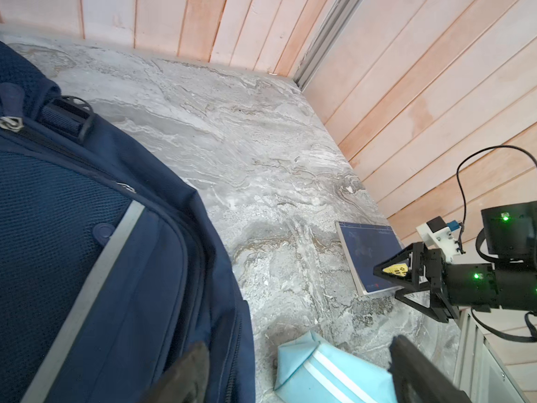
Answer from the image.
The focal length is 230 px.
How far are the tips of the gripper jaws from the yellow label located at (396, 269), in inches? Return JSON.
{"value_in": 12.5}
